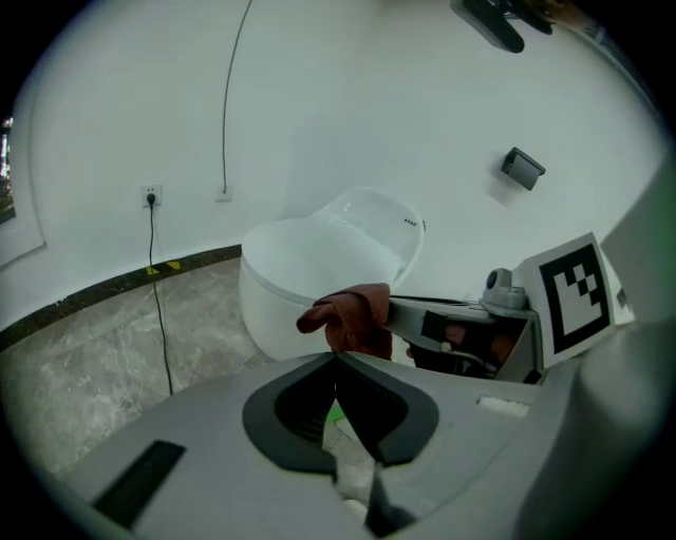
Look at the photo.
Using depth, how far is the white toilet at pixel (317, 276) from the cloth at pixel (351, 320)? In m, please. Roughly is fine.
0.19 meters
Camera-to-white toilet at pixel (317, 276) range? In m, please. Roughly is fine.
0.30 meters
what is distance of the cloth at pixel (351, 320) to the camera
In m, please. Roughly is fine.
0.12 meters
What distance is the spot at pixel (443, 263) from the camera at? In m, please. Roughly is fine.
0.78 meters
